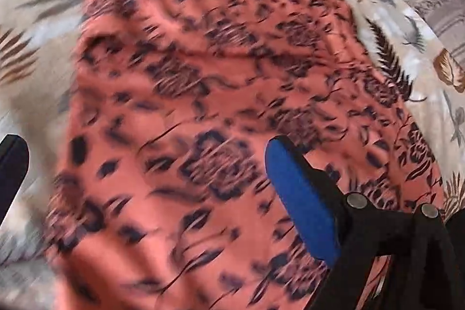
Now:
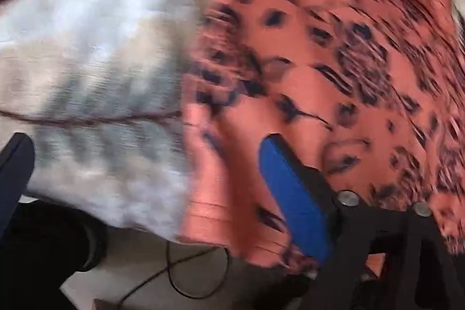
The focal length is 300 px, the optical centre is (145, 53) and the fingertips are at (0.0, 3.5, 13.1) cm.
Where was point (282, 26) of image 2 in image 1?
[119, 170]
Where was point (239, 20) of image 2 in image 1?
[77, 180]
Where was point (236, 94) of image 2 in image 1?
[78, 235]
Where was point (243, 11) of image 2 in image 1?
[80, 172]
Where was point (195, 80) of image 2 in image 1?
[50, 231]
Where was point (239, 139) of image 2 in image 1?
[89, 263]
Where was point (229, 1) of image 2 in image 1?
[68, 168]
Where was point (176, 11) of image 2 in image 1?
[30, 187]
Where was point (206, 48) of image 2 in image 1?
[54, 208]
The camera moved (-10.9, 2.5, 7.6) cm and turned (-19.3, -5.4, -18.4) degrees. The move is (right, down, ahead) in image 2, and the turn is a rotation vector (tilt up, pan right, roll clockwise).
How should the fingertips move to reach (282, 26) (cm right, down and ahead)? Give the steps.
Same point in image 1: (119, 170)
Lens distortion: too large to triangulate
Depth by eye ≈ 18.2 cm
Right of the camera ≈ 9.1 cm
Down from the camera ≈ -1.8 cm
From the fingertips = (right, down, depth) - fingertips = (9.1, -1.8, 18.2) - (0.0, 3.5, 13.1) = (9.1, -5.3, 5.1) cm
Would the fingertips close on that exact spot? no
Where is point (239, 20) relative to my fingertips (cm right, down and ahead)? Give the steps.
Same point in image 1: (77, 180)
Lens distortion: too large to triangulate
Depth by eye ≈ 17.5 cm
Right of the camera ≈ 5.7 cm
Down from the camera ≈ -2.0 cm
From the fingertips = (right, down, depth) - fingertips = (5.7, -2.0, 17.5) - (0.0, 3.5, 13.1) = (5.7, -5.5, 4.4) cm
Would the fingertips close on that exact spot? no
